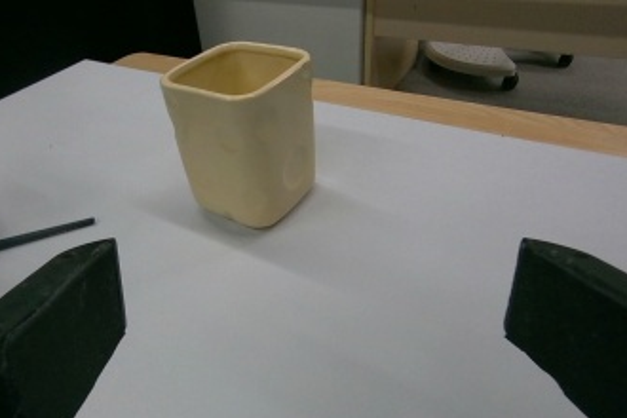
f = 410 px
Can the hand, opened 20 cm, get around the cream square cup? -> Yep
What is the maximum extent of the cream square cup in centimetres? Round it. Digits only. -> 13
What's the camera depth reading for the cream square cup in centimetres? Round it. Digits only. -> 27
